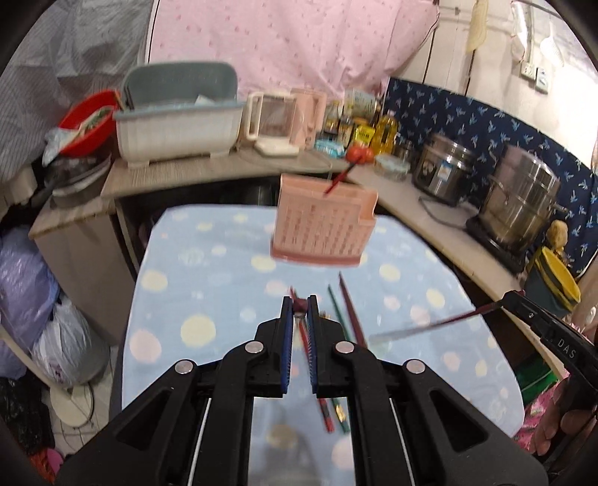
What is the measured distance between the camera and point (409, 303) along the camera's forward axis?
39.8 centimetres

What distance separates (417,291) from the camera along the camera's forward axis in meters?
0.426

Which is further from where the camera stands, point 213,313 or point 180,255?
point 180,255

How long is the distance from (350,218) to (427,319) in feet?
0.797

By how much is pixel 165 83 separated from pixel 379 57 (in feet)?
3.491

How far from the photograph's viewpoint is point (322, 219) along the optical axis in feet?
1.271

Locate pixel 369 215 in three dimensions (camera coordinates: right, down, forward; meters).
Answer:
(0.137, -0.053, 0.437)

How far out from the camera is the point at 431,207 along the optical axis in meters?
0.742

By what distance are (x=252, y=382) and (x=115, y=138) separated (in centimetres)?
85.2

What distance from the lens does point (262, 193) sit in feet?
2.724

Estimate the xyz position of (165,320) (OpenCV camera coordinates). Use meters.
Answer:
(-0.194, 0.111, 0.277)

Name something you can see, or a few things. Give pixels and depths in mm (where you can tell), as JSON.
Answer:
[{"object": "cloth", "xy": [345, 317], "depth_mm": 351}, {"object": "dark red chopstick", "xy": [299, 306]}, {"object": "pink perforated utensil basket", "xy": [321, 231], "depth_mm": 402}, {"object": "blue planet-print tablecloth", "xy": [209, 284], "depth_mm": 351}]

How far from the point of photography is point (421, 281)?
0.455m

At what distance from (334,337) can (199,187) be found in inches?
25.41

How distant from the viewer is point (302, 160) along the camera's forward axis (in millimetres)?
756

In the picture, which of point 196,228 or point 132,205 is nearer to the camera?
point 196,228

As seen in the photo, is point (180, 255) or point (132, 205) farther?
point (132, 205)

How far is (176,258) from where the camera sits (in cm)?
37.9
